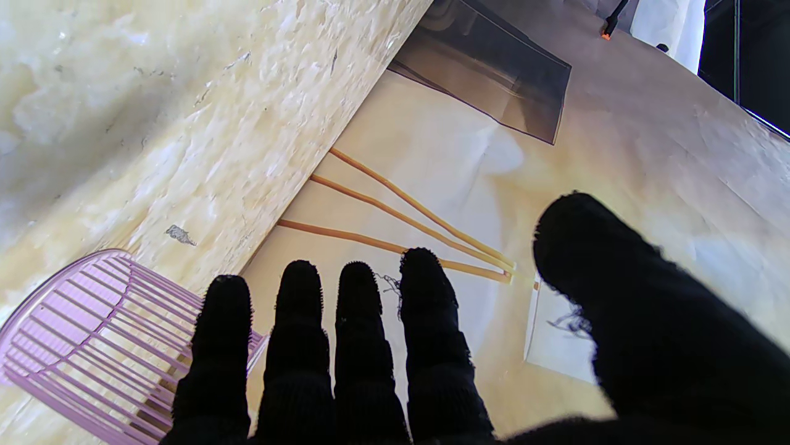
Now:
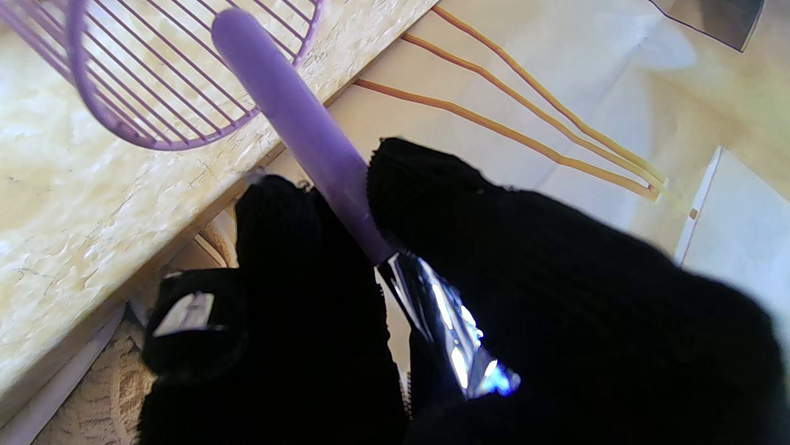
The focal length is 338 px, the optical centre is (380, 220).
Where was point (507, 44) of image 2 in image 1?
[391, 174]
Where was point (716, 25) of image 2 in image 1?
[535, 125]
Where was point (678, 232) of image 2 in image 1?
[528, 303]
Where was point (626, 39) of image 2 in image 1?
[475, 153]
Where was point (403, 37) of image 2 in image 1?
[312, 178]
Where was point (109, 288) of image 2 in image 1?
out of view
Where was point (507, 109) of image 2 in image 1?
[398, 230]
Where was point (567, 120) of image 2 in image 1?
[443, 230]
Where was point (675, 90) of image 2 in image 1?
[513, 189]
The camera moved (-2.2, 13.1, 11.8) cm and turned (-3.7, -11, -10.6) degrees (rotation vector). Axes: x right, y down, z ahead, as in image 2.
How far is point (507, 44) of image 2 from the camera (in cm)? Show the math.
Match in image 1: (391, 174)
Lens distortion: small
Corrected for the turn = (391, 174) rotated by (3.7, 11, 10.6) degrees = (468, 159)
Disparity in y = 159 - 44 = 115 px
Pixels from centre = 159 - 220 = -61 px
Depth = (focal length * move down - pixels from centre * move ahead) / disparity = (338 * 13.1 - (-61) * 11.8) / 115 = (4427.8 - (-719.8)) / 115 = 5147.6 / 115 = 44.8 cm
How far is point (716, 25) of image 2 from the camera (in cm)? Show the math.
Match in image 1: (535, 125)
Lens distortion: too large to triangulate
Estimated depth ≈ 49.0 cm
